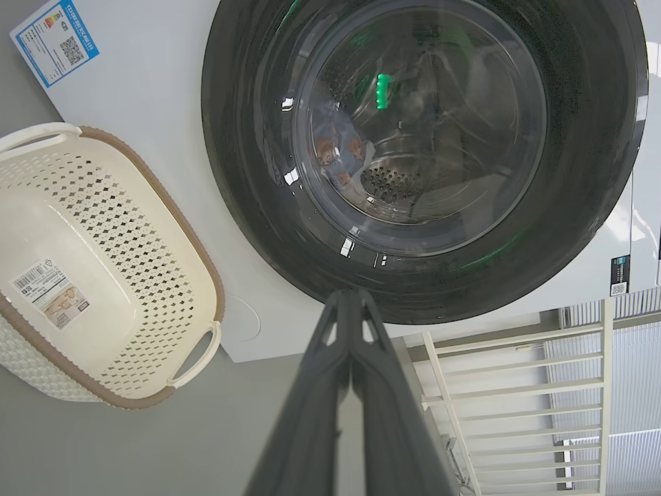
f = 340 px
(1) In terms of distance to the camera, which is greater: the spot at pixel x=40, y=91 or the spot at pixel x=458, y=91?
Solution: The farther one is the spot at pixel x=40, y=91.
(2) Which is closest to the camera between the spot at pixel x=580, y=364 and the spot at pixel x=159, y=173?
Solution: The spot at pixel x=159, y=173 is closest.
(3) What's the camera depth reading for the spot at pixel x=135, y=105? No need to be exact.
Solution: Close to 43 cm.
(4) What's nearer the camera in this picture, the spot at pixel x=451, y=211 or the spot at pixel x=622, y=344?
Solution: I'd say the spot at pixel x=451, y=211.
(5) Please give distance of the spot at pixel x=458, y=91 from the spot at pixel x=451, y=211. No need to be exact.
Solution: My estimate is 15 cm.
(6) Give the 3D distance separating the spot at pixel x=135, y=105 and the spot at pixel x=40, y=91. No need to be exact.
Solution: Looks like 16 cm.
(7) Determine the distance from the spot at pixel x=580, y=364 to the spot at pixel x=622, y=344. No need to be exact.
Solution: Around 19 cm, point to point.
